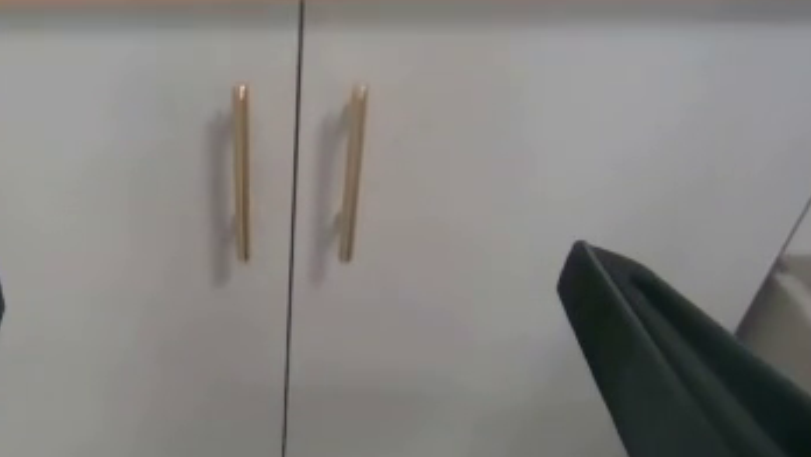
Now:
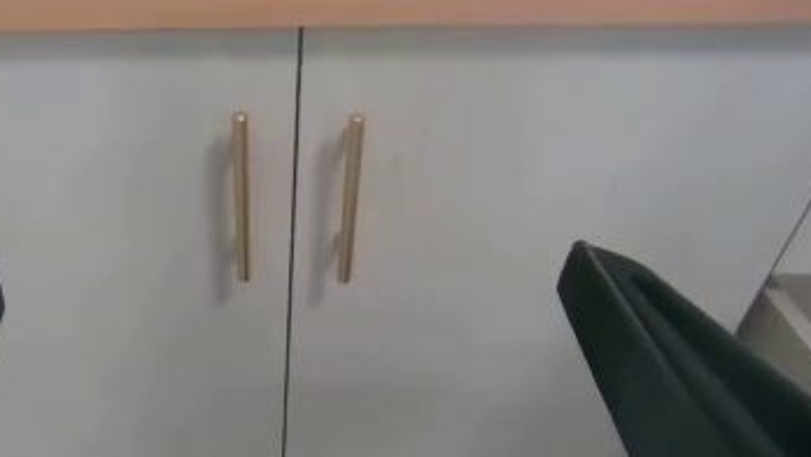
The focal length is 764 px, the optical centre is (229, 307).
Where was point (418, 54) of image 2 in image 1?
[422, 26]
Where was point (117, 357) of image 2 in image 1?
[115, 343]
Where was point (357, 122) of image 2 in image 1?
[360, 97]
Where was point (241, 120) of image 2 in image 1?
[241, 94]
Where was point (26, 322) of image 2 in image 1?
[28, 316]
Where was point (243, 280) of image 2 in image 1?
[243, 261]
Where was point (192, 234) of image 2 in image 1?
[191, 214]
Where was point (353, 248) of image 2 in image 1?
[354, 229]
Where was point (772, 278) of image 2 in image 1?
[781, 262]
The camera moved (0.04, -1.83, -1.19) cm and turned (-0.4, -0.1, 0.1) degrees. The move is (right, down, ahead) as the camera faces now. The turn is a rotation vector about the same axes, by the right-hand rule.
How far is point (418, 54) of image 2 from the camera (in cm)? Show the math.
Match in image 1: (422, 26)
Lens distortion: small
With the camera's turn undone = (422, 26) rotated by (0.4, 0.1, -0.1) degrees = (423, 19)
Shift in y = 19 - 54 = -35 px
Pixels from centre = 19 - 307 = -288 px
Depth = (focal length * move down - pixels from centre * move ahead) / shift = (764 * (-1.83) - (-288) * (-1.19)) / (-35) = (-1398.12 - 342.72) / (-35) = -1740.84 / (-35) = 49.7 cm
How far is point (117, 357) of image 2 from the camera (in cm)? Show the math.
Match in image 1: (115, 343)
Lens distortion: small
With the camera's turn undone = (115, 343) rotated by (0.4, 0.1, -0.1) degrees = (116, 338)
Shift in y = 338 - 357 = -19 px
Pixels from centre = 338 - 307 = 31 px
Depth = (focal length * move down - pixels from centre * move ahead) / shift = (764 * (-1.83) - 31 * (-1.19)) / (-19) = (-1398.12 - (-36.89)) / (-19) = -1361.23 / (-19) = 71.6 cm
